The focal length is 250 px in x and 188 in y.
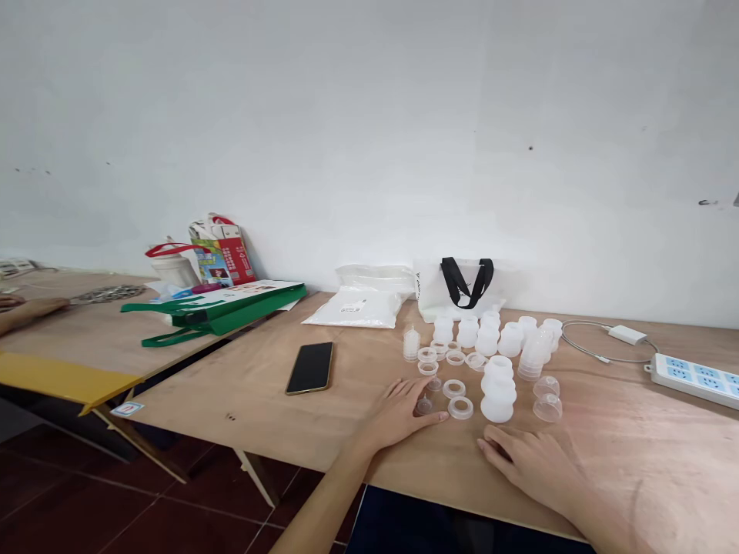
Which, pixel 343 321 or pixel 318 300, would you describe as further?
pixel 318 300

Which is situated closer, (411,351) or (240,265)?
(411,351)

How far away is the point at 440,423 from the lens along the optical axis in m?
0.391

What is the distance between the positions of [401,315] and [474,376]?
334mm

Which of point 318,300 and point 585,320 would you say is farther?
point 318,300

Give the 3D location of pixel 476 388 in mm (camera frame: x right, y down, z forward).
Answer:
(206, 287, 439)

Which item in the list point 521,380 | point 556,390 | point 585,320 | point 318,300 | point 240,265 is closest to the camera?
point 556,390

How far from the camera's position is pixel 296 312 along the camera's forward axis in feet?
2.847

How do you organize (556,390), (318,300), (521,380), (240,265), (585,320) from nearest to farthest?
1. (556,390)
2. (521,380)
3. (585,320)
4. (318,300)
5. (240,265)

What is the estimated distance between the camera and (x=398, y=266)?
0.812 m

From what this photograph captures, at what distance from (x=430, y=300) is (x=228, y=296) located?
60.0 centimetres

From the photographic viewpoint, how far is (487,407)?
36.7 centimetres

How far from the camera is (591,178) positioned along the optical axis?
49.9 centimetres

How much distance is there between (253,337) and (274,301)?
17.5 centimetres

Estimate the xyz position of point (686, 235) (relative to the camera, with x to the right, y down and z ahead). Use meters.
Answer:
(0.797, -0.140, 0.471)

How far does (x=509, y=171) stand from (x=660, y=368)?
67.4 centimetres

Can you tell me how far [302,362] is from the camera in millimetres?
592

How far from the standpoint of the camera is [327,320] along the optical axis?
74.4 centimetres

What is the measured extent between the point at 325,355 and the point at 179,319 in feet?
1.803

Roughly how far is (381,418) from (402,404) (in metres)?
0.043

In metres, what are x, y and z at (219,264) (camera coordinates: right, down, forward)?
(-0.509, -0.059, 0.993)

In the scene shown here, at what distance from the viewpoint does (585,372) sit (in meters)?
0.436

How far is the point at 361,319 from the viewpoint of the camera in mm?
706
